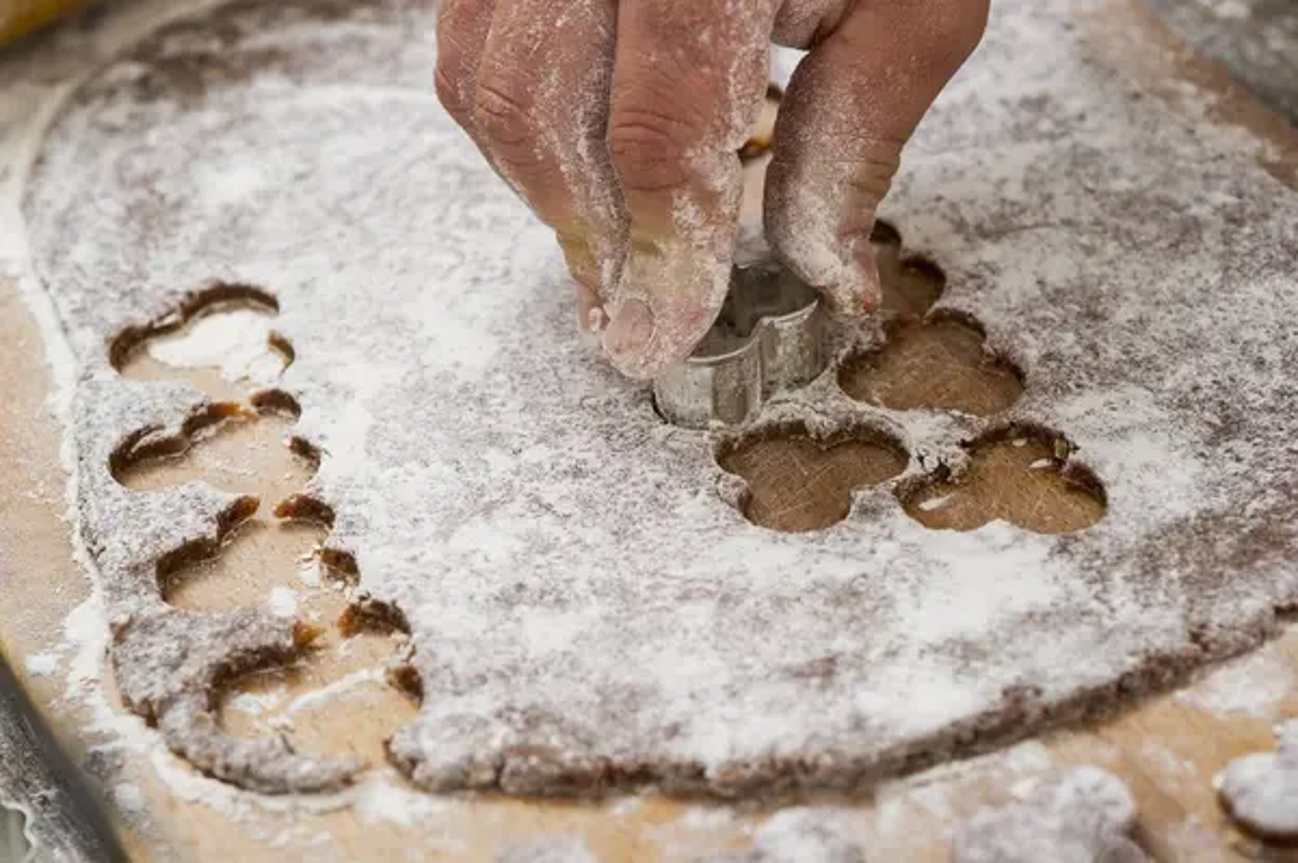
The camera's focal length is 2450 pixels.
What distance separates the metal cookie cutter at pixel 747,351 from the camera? The metal cookie cutter at pixel 747,351 sits about 19.3 inches away.
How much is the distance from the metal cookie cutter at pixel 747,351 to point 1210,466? 3.7 inches
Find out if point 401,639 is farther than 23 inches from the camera no
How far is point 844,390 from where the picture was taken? About 20.0 inches from the camera.
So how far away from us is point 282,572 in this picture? Depth: 18.9 inches.
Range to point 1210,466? Estimated at 18.6 inches.
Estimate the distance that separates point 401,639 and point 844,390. Best guess: 4.3 inches.
